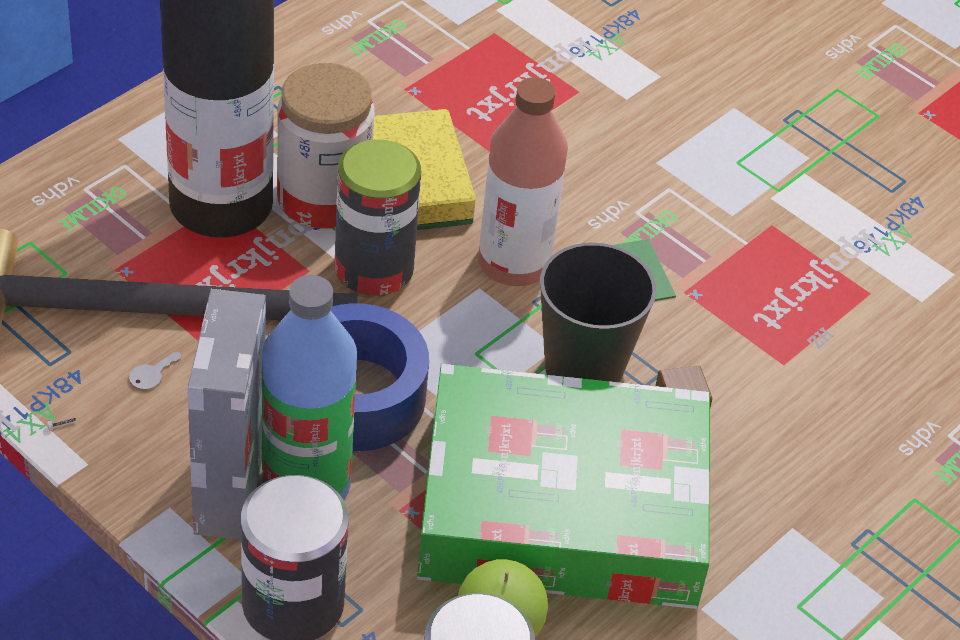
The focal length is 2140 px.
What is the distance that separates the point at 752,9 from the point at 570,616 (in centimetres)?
73.0

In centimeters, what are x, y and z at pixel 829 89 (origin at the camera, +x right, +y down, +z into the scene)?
(32.3, -21.3, 197.5)

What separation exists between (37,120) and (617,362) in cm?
157.2

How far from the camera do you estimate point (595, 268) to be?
5.559 feet

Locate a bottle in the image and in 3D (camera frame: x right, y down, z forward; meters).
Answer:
(523, 188), at (0.035, -0.104, 1.695)

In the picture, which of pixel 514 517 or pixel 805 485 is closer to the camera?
pixel 514 517

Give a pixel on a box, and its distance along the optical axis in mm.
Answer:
(570, 484), 1572 mm

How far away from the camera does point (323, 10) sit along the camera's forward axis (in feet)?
6.547

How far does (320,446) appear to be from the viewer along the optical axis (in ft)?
5.070

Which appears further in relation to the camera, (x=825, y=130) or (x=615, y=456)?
(x=825, y=130)

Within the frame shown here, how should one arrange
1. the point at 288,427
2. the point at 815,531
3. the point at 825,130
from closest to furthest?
the point at 288,427 → the point at 815,531 → the point at 825,130

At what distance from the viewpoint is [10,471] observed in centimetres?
261.2

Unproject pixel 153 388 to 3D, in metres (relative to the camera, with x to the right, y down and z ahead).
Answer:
(-0.256, 0.054, 1.676)

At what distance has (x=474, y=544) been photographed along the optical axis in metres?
1.537

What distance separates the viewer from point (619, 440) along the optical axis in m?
1.603

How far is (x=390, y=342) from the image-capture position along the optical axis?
1.683 metres

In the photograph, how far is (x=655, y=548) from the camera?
153.9 cm

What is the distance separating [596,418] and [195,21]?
0.427 metres

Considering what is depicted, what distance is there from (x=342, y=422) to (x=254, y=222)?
0.312 meters
